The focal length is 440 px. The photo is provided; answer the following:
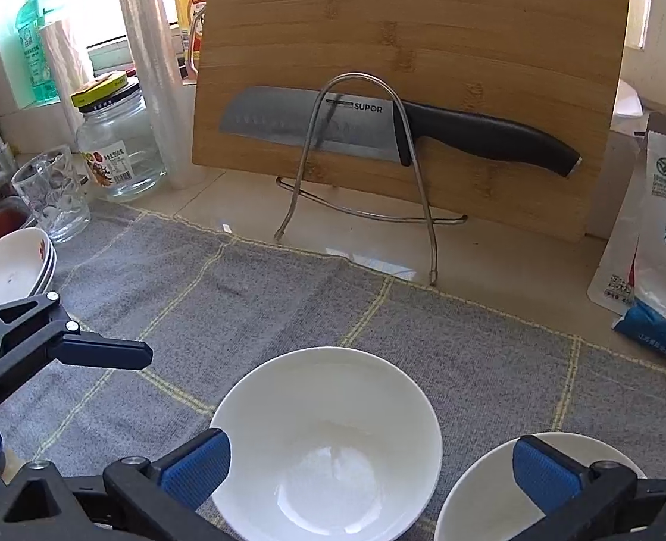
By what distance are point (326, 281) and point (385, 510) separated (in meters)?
0.186

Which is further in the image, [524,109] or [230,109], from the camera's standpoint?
[230,109]

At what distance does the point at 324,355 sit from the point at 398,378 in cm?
4.1

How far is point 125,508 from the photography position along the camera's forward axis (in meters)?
0.071

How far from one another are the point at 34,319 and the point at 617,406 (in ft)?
1.141

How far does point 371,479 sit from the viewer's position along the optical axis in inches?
8.33

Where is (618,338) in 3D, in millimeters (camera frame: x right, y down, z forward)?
(204, 44, 269)

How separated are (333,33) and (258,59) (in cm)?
7.3

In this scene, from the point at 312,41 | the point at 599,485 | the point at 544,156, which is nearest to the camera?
the point at 599,485

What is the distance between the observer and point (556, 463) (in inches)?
3.62

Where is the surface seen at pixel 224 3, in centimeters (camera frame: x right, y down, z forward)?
(-10.4, -24.8, 34.8)

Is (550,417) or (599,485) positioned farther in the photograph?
(550,417)

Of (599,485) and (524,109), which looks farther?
(524,109)

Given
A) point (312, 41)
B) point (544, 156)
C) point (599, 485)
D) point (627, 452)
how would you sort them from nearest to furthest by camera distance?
point (599, 485)
point (627, 452)
point (544, 156)
point (312, 41)

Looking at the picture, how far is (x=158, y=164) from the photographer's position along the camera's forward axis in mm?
502

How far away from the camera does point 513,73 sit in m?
0.260

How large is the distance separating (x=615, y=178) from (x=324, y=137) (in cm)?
24.2

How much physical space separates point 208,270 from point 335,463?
210mm

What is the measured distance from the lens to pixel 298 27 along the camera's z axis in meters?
0.323

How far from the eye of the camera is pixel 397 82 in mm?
300

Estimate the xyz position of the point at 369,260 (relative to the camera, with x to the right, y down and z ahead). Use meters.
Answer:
(0.029, -0.008, 0.357)

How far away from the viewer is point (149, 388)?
11.31 inches

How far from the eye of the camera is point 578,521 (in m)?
0.056
